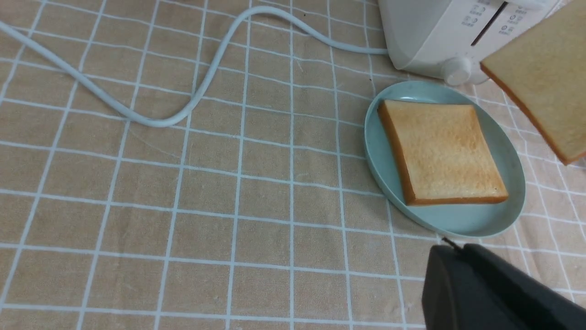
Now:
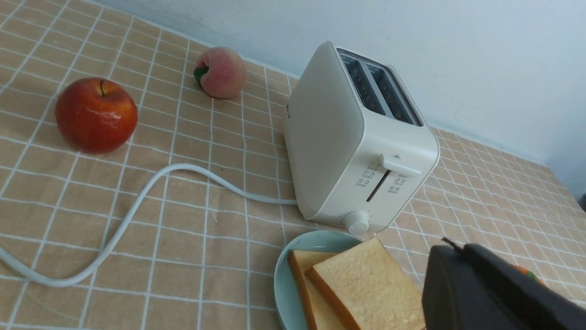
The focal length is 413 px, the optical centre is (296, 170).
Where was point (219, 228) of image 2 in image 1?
[305, 77]
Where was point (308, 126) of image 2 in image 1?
out of view
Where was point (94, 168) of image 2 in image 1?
[175, 12]
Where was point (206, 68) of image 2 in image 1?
out of view
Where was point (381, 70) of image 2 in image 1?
out of view
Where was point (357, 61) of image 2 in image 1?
out of view
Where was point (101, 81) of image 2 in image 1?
out of view
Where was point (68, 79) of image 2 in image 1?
out of view
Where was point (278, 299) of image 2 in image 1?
[369, 148]
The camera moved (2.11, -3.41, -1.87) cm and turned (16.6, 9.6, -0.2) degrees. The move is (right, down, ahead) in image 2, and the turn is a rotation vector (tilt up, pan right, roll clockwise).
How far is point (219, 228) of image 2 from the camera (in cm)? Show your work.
In image 1: (305, 77)
Lens distortion: small
Without the rotation = (305, 77) rotated by (-16.6, -9.6, 0.2) degrees = (236, 198)
Shift in y = 198 - 228 = -30 px
Pixels from centre = 198 - 170 = 28 px
Depth = (focal length * move down - pixels from centre * move ahead) / shift = (413 * (-3.41) - 28 * (-1.87)) / (-30) = (-1408.33 - (-52.36)) / (-30) = -1355.97 / (-30) = 45.2 cm
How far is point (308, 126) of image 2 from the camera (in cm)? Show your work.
In image 1: out of view, so can't triangulate
Depth ≈ 54.3 cm
